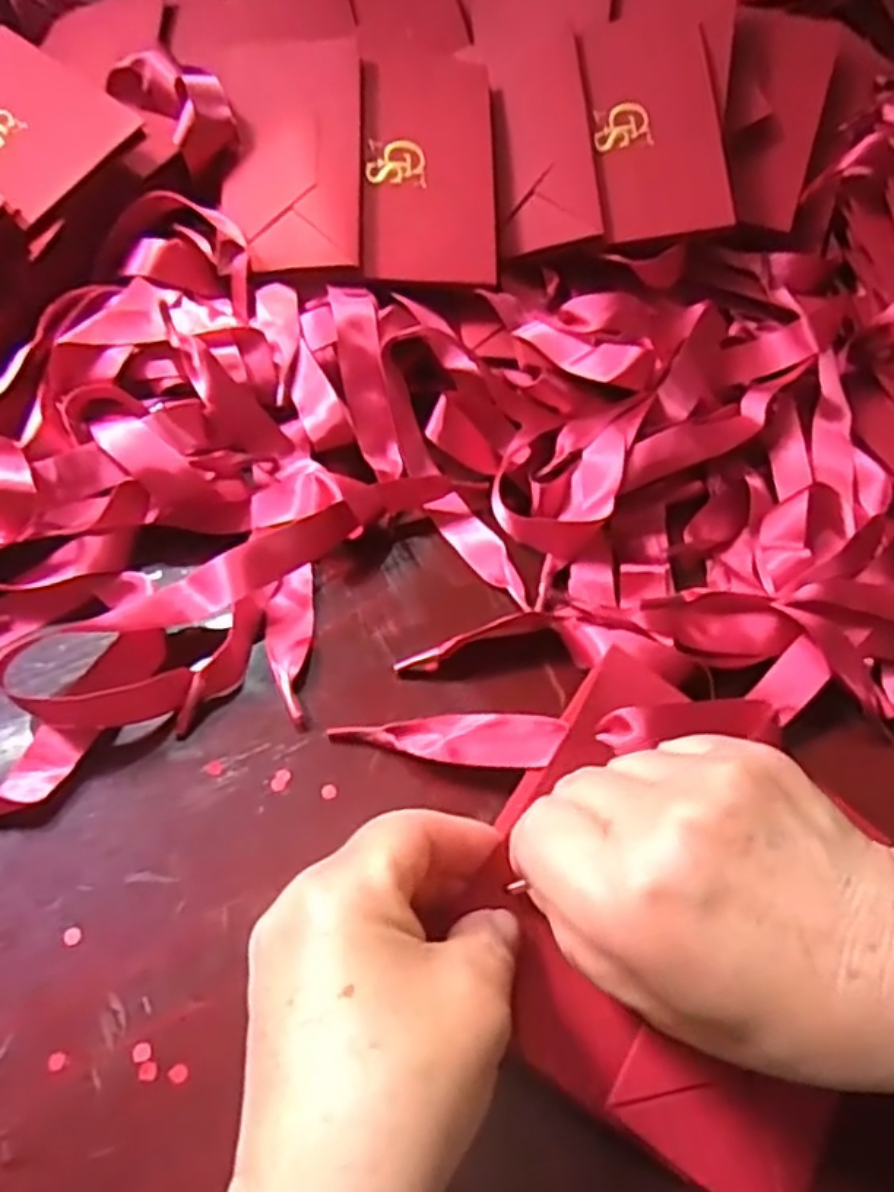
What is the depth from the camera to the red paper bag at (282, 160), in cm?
43.7
